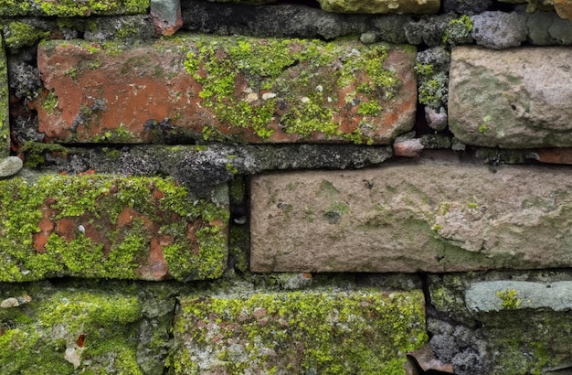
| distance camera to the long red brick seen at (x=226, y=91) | 58.0 cm |
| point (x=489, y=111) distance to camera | 57.2 cm |
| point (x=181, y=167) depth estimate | 58.3 cm |
